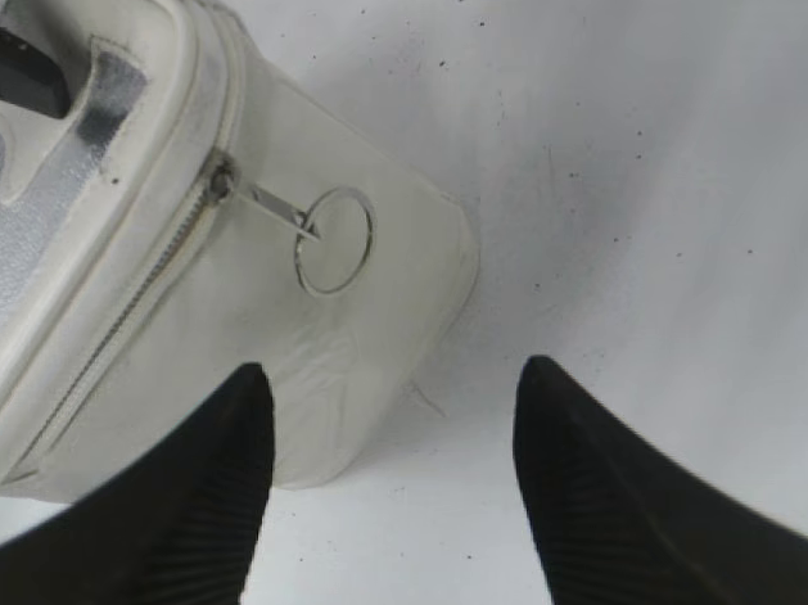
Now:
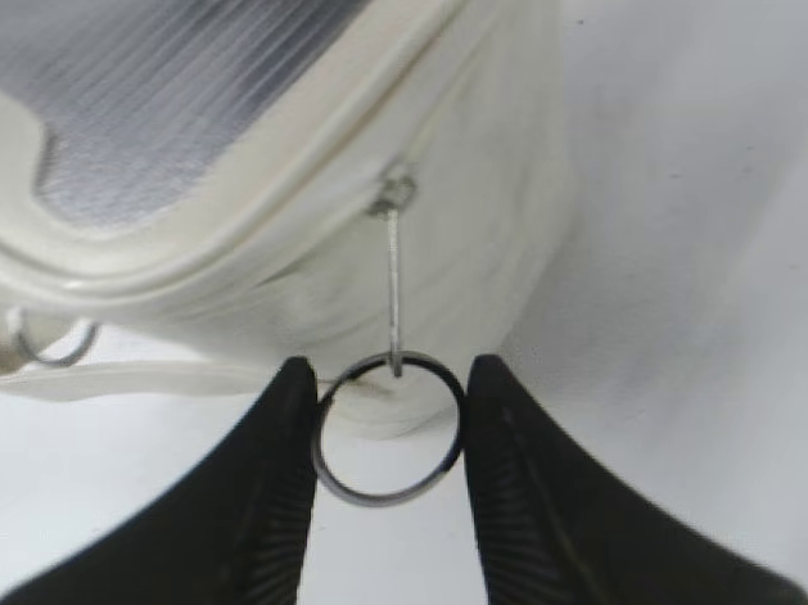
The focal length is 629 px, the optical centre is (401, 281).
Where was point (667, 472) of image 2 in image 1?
hidden
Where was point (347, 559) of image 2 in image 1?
out of view
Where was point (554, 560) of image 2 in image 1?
on the gripper
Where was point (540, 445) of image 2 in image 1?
on the gripper
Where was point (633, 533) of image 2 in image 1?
on the gripper
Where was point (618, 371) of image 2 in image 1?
hidden
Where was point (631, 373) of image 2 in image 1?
hidden
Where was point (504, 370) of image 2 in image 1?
on the gripper
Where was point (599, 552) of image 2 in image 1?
on the gripper
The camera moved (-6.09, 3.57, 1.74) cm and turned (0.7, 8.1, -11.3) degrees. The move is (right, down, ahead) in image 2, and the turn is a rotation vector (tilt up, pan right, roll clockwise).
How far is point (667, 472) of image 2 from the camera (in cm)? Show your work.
Same point in image 1: hidden, so can't triangulate
Depth by eye ≈ 16.5 cm
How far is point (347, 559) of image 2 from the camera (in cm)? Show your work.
Same point in image 1: out of view, so can't triangulate
Depth by eye ≈ 18.6 cm
